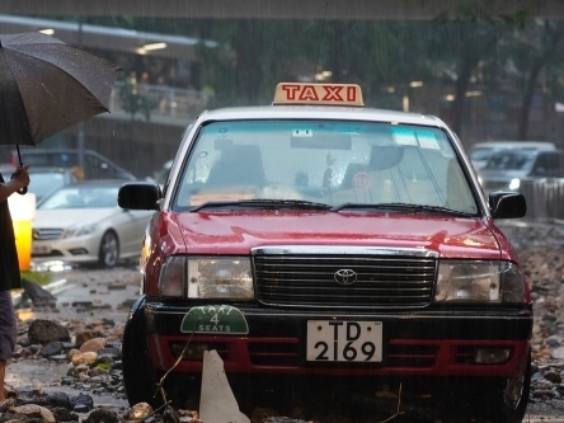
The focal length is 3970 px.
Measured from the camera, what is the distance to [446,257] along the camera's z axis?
1888 cm

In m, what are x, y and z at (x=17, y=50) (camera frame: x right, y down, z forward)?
(-1.37, -0.83, 20.50)

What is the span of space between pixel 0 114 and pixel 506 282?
2705mm

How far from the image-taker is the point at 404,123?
22.2 metres

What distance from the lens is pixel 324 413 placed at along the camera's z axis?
20064 millimetres

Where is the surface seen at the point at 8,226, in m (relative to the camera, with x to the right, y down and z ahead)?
(-1.39, 0.08, 20.16)

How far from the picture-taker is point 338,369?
18518 millimetres

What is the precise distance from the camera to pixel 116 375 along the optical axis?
24954mm

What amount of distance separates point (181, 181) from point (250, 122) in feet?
3.05

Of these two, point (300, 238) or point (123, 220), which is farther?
point (123, 220)

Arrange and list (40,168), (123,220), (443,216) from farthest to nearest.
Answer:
1. (40,168)
2. (123,220)
3. (443,216)

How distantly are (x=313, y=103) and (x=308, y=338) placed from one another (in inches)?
215

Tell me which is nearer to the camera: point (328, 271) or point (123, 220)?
point (328, 271)

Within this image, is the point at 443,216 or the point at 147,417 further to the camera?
the point at 443,216

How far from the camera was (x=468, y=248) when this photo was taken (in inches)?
753

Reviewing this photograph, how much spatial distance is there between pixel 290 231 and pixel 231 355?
865 millimetres

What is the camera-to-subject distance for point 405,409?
64.2 feet

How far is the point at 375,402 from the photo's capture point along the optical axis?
1953 centimetres

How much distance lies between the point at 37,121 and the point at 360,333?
234cm

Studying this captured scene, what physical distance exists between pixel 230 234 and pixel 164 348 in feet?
2.62

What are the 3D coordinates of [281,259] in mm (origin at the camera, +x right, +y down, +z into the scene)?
(-3, 227, 18719)

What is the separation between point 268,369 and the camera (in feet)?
60.9

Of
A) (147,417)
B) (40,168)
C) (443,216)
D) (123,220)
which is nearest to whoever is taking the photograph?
(147,417)
